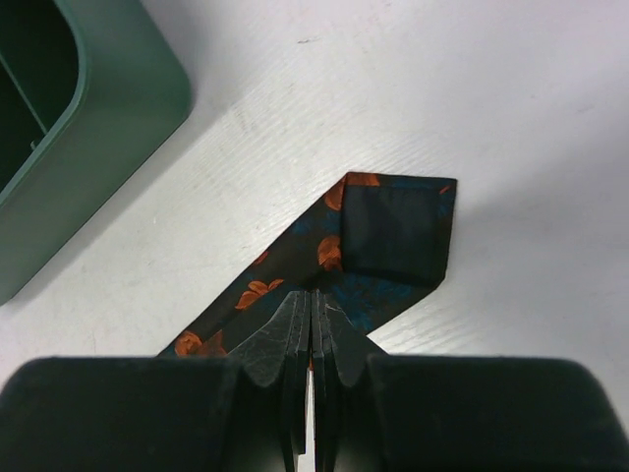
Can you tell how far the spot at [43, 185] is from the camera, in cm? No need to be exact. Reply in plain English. The spot at [43, 185] is at a depth of 20 cm.
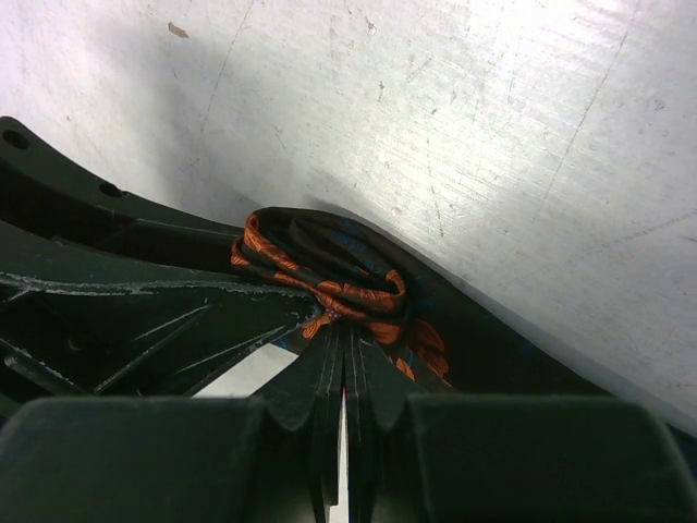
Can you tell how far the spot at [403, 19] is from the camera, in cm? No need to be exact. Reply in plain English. The spot at [403, 19] is at a depth of 12 cm.
